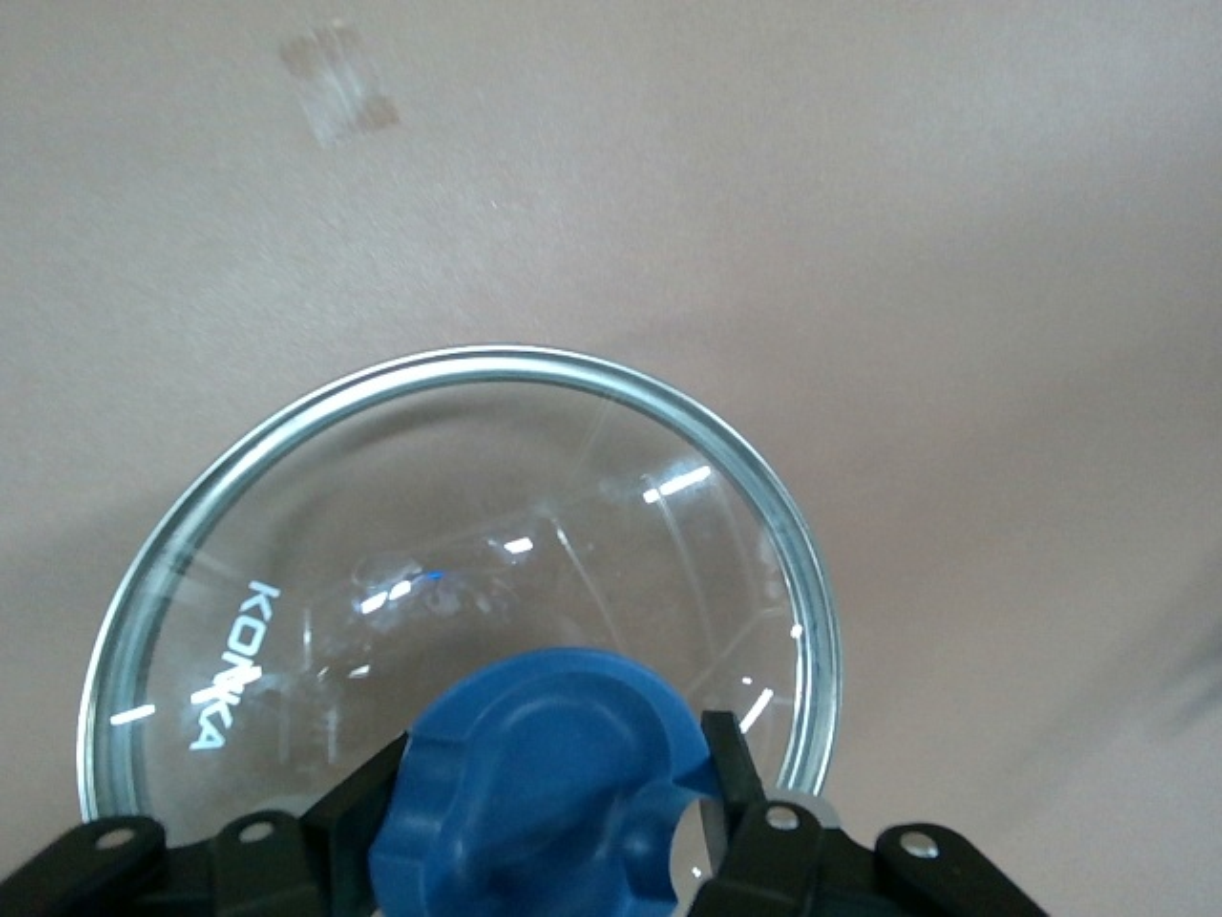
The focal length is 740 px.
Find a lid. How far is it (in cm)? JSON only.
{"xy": [447, 514], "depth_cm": 22.4}
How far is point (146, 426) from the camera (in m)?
0.202
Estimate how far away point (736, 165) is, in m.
0.243
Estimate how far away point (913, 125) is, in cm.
26.0
